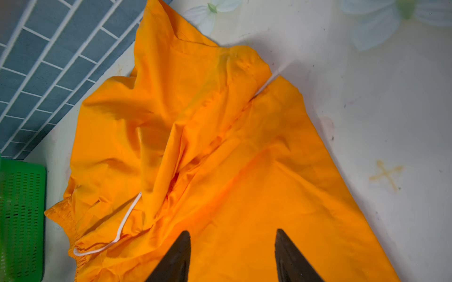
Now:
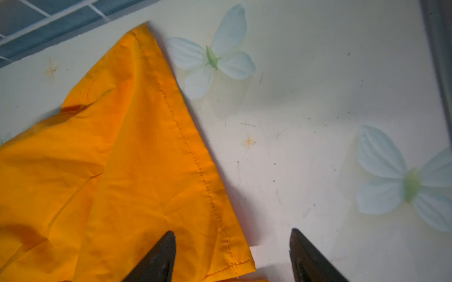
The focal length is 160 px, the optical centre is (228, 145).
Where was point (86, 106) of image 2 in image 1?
[138, 76]
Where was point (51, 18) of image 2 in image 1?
[119, 37]
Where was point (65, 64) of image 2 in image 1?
[127, 64]
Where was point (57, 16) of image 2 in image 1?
[122, 35]
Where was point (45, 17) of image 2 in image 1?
[116, 37]
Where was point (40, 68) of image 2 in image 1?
[114, 74]
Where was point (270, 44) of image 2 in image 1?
out of view
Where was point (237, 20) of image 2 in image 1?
out of view
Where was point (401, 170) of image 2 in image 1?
out of view
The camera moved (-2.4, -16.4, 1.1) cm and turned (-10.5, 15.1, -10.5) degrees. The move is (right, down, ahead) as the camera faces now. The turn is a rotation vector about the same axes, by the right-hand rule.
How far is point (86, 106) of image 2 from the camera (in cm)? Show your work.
In image 1: (138, 76)
Lens distortion: small
With the camera's turn undone = (138, 76) rotated by (10.5, -15.1, 10.5) degrees = (77, -10)
Parallax in y = -10 - 106 = -116 px
Pixels from centre = -10 - 145 = -155 px
Depth = (focal length · move down - pixels from centre · move ahead) / parallax = (160 · (-16.4) - (-155) · 1.1) / (-116) = (-2624 - (-170.5)) / (-116) = -2453.5 / (-116) = 21.2 cm
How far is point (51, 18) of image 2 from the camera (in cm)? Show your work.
In image 1: (119, 37)
Lens distortion: small, but non-square pixels can throw off triangulation
Estimated depth ≈ 22.9 cm
